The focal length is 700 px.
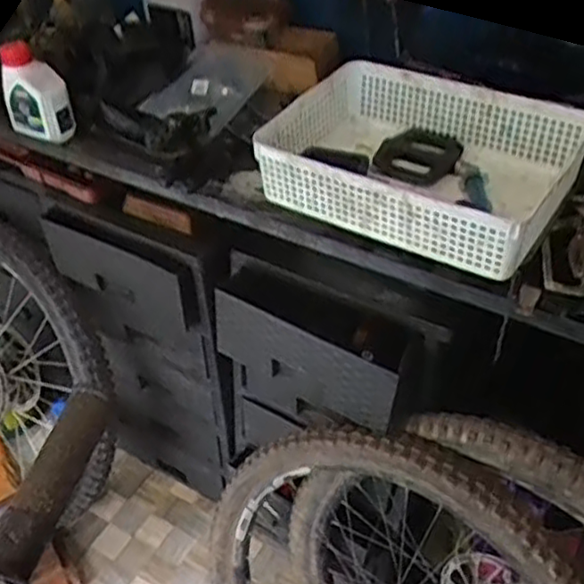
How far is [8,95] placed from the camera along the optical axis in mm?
1085

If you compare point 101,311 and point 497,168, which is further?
point 101,311

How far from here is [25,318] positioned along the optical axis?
1.578 meters

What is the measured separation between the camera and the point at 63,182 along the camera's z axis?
47.07 inches

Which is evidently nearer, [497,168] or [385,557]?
[497,168]

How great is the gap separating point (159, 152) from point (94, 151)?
0.147 metres

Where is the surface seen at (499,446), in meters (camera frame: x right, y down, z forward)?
(0.271, 0.201, 0.913)

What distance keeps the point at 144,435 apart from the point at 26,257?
0.511m

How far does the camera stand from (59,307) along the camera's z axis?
1272 millimetres

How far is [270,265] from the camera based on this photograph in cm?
105.2

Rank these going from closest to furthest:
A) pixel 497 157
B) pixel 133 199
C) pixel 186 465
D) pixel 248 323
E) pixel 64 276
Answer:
1. pixel 497 157
2. pixel 248 323
3. pixel 133 199
4. pixel 64 276
5. pixel 186 465

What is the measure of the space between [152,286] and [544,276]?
633mm

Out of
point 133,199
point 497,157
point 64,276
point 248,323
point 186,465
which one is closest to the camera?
point 497,157

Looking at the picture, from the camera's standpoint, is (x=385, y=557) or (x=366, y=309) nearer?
(x=366, y=309)

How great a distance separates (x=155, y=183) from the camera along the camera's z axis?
3.277 ft

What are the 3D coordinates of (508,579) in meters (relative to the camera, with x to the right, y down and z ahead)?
(0.329, 0.437, 1.059)

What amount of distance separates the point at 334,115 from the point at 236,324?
0.342 metres

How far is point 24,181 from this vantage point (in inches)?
50.13

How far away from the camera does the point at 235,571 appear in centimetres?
121.6

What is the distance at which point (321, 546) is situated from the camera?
1.177 m

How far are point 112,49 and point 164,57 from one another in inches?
4.65

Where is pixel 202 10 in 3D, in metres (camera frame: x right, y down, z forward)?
(-0.153, -0.483, 1.198)

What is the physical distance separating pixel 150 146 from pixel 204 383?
47.7 centimetres
